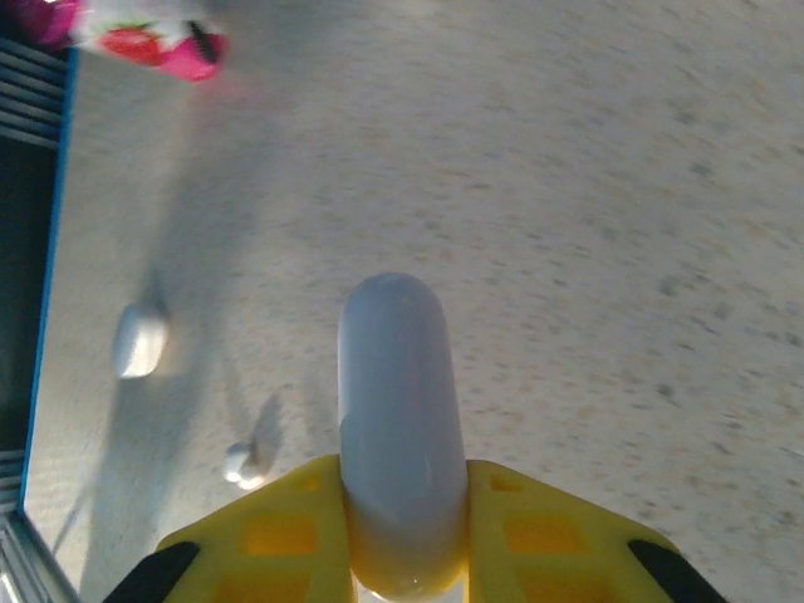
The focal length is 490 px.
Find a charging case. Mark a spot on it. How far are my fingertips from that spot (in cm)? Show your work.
Where the fingertips would meet: at (411, 489), depth ≈ 9.3 cm
Charging case: at (393, 402), depth ≈ 8.1 cm
Forward = object depth - fingertip depth = 8.1 - 9.3 = -1.2 cm
Right of the fingertips ≈ -0.3 cm
Down from the fingertips ≈ -1.9 cm
Total distance = √(forward² + right² + down²) = √((-1.2)² + (-0.3)² + (-1.9)²) = 2.3 cm
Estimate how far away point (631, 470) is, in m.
0.153
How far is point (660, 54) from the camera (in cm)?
15.8
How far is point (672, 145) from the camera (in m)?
0.153
